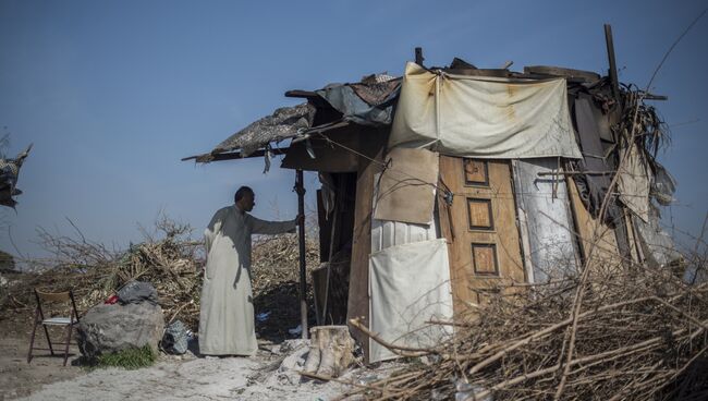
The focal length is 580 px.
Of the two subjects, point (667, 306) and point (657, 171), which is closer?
point (667, 306)

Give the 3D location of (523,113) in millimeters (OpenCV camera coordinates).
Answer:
(2243, -1147, 7695)

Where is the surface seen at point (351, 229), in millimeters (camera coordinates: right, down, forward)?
(-44, 469, 9438)

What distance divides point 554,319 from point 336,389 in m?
2.68

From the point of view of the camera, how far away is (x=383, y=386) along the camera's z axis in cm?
374

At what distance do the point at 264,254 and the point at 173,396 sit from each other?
22.0 feet

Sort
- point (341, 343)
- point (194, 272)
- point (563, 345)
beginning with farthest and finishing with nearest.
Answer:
point (194, 272)
point (341, 343)
point (563, 345)

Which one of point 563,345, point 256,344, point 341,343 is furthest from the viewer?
point 256,344

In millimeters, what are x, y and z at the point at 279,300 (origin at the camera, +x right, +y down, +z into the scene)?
(-1451, 1939, 11305)

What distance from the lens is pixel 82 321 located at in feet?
25.1

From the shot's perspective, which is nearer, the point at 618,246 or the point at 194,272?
the point at 618,246

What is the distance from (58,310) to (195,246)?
2846 millimetres

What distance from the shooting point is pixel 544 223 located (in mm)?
7602

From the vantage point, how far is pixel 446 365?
3680 mm

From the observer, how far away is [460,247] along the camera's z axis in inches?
287

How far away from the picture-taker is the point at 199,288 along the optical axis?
10.6m

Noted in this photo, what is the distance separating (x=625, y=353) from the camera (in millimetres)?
3627

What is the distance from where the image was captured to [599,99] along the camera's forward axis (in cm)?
837

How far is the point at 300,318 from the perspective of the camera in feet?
34.1

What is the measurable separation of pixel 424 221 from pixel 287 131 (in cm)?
219

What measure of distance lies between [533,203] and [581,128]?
1.31 m

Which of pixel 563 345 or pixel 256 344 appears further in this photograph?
pixel 256 344

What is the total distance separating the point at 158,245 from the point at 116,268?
2.87 feet
